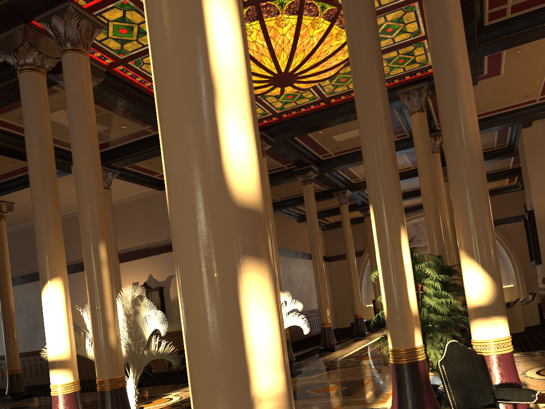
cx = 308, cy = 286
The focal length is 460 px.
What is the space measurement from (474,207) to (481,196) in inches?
5.1

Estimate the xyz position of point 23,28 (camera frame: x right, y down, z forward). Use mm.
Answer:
(-3962, -3536, 6334)

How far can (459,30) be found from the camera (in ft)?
14.8

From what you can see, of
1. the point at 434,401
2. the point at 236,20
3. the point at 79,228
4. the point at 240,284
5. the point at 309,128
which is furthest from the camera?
the point at 79,228

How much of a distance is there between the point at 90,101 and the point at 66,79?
41cm

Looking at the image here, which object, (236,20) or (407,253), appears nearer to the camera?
(236,20)

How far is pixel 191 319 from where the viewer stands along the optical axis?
4.93ft

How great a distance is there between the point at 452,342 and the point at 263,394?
207 cm

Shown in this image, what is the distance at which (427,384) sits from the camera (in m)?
4.66

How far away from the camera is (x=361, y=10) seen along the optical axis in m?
4.80

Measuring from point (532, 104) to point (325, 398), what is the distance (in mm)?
10613

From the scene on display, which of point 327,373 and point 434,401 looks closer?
point 434,401

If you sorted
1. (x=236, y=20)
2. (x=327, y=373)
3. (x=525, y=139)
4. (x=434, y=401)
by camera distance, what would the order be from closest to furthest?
(x=236, y=20) → (x=434, y=401) → (x=327, y=373) → (x=525, y=139)

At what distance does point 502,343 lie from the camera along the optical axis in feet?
14.3

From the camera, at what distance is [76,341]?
677cm

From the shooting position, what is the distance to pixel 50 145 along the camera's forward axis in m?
6.61

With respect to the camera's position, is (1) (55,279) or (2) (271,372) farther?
(1) (55,279)

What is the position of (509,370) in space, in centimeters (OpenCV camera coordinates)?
(189, 78, 434)

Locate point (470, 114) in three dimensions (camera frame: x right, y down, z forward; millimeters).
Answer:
(1536, -1659, 4460)

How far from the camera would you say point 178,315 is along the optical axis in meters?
15.7

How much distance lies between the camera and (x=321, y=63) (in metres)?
8.12

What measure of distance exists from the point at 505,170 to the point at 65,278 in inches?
741

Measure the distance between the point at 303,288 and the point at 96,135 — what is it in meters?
17.4
